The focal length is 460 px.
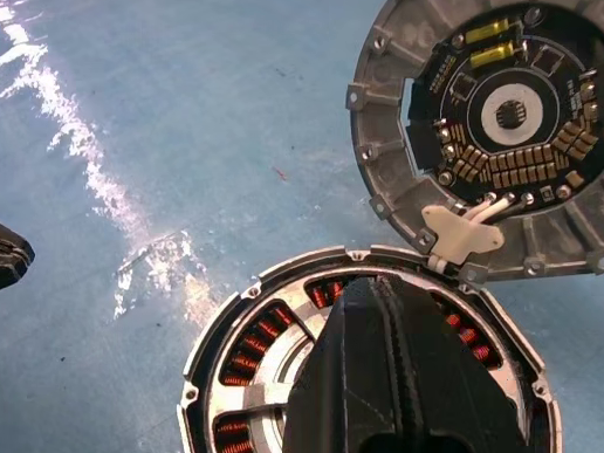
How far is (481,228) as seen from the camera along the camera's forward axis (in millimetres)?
132

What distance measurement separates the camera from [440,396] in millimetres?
64

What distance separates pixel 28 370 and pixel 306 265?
11.2 cm

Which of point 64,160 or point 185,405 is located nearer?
point 185,405

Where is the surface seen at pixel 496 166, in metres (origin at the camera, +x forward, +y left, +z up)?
(0.131, -0.056, 0.017)

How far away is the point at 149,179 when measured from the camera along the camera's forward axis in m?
0.235

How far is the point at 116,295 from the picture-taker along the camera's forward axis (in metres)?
0.190

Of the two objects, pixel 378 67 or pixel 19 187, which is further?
pixel 19 187

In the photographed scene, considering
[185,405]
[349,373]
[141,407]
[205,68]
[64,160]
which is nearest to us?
[349,373]

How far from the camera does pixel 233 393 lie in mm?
124

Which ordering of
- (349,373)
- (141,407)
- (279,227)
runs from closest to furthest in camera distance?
(349,373) < (141,407) < (279,227)

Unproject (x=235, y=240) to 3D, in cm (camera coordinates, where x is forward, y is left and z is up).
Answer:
(20.4, 2.9, -0.6)

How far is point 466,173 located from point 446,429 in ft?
0.302

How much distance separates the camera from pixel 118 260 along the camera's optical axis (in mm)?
202

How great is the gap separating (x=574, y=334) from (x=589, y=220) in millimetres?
61

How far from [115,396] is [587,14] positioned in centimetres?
18.2

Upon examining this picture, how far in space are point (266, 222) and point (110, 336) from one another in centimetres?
7.8

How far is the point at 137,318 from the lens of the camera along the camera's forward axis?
18.2 cm

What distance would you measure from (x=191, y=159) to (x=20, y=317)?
0.347 feet

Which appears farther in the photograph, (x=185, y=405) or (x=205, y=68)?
(x=205, y=68)

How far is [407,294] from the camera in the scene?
0.295ft

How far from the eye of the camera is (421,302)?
8.7 cm

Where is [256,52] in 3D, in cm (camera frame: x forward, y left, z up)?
(30.8, 2.9, 11.5)
